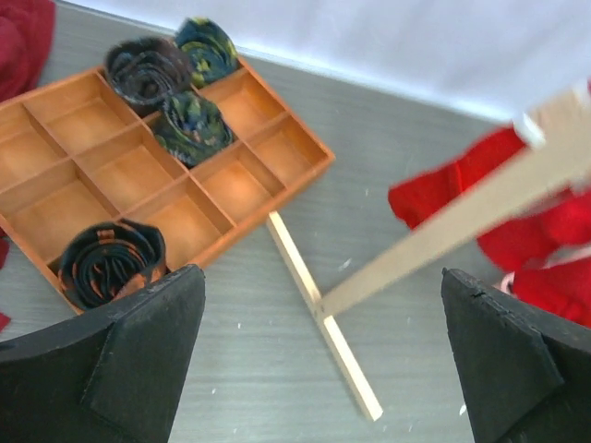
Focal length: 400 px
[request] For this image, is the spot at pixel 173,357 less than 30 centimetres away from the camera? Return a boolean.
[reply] True
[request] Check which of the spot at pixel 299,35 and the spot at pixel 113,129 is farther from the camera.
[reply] The spot at pixel 299,35 is the more distant one.
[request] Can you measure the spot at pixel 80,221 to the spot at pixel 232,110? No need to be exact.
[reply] About 24 centimetres.
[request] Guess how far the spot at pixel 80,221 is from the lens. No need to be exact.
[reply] I'd say 45 centimetres.
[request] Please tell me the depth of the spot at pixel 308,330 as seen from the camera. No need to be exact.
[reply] 48 centimetres from the camera.
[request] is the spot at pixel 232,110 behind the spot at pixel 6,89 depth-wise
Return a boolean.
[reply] True
